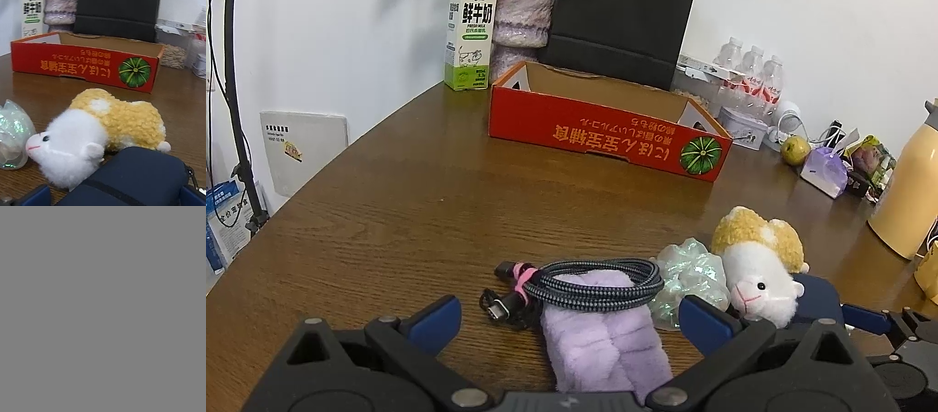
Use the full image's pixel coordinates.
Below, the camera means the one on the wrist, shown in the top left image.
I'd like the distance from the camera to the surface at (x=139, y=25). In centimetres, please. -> 59.9 cm.
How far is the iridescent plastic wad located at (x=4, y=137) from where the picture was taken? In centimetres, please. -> 16.9 cm.
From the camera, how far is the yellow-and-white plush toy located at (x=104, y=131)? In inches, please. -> 7.2 in.
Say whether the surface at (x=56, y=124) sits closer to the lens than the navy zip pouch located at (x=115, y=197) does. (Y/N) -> N.
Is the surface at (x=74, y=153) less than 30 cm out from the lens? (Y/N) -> Y.
